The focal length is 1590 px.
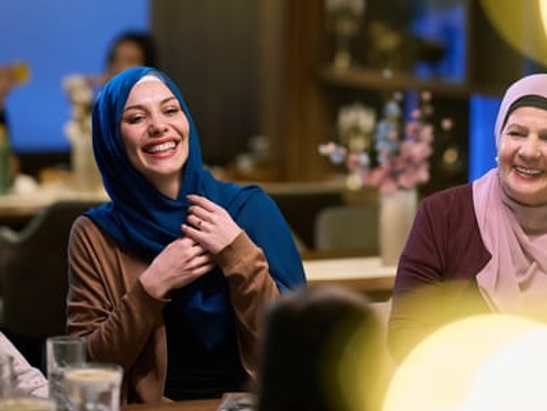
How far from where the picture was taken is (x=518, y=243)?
11.3 ft

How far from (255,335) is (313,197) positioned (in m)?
3.19

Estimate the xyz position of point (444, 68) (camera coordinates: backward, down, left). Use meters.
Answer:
(-6.76, -0.58, -0.73)

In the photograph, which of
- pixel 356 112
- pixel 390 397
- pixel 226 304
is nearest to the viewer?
pixel 390 397

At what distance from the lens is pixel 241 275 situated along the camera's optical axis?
3280mm

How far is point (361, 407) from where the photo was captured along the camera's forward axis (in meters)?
2.11

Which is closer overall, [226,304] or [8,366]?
[8,366]

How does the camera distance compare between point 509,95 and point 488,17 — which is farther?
point 488,17

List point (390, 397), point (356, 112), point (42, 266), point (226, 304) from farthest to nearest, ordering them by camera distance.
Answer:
point (356, 112), point (42, 266), point (226, 304), point (390, 397)

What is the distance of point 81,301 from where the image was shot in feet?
11.1

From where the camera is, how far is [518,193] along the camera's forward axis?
3.41 m

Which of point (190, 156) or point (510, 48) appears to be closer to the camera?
point (190, 156)

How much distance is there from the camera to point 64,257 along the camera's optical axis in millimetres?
5531

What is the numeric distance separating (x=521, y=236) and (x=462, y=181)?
3.27 meters

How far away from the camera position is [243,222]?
346 cm

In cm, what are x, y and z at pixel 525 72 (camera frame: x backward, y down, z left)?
(-562, -47, -89)

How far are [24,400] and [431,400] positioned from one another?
643 mm

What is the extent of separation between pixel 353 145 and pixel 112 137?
3.89 m

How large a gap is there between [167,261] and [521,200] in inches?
30.6

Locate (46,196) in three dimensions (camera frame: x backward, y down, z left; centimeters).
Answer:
(-638, -4, 90)

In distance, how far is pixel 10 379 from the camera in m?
2.57

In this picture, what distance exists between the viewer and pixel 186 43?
28.3 ft

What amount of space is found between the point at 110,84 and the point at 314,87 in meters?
4.42
